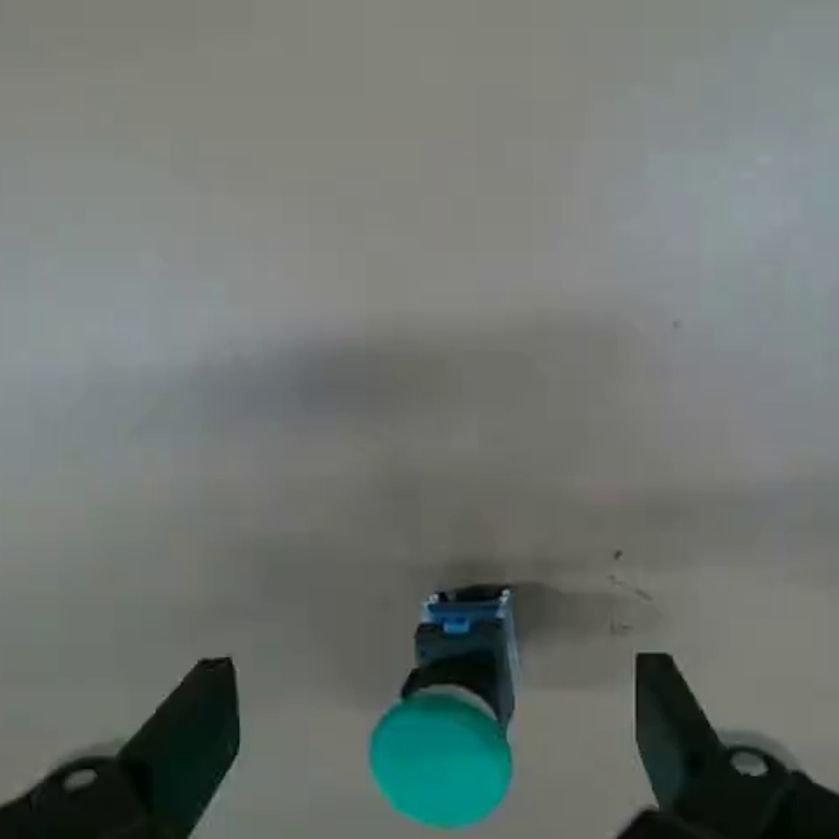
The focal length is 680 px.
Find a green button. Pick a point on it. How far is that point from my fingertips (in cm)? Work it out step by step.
Where the fingertips would meet: pixel (442, 659), depth ≈ 15.6 cm
Green button: pixel (439, 755), depth ≈ 17.9 cm
Ahead = object depth − fingertip depth = 17.9 − 15.6 = 2.3 cm
Right of the fingertips ≈ -0.2 cm
Down from the fingertips ≈ 3.4 cm
Total distance = √(ahead² + right² + down²) = √(2.3² + (-0.2)² + 3.4²) = 4.1 cm
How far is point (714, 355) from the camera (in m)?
0.222
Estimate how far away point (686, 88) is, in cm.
20.9
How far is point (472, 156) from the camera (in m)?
0.221
